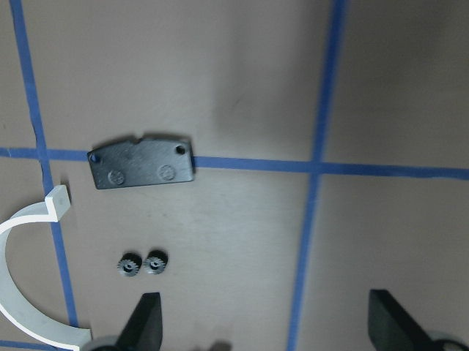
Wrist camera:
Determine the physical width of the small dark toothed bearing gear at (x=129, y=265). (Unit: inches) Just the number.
0.8
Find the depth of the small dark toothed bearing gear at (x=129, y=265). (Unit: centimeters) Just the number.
33.6
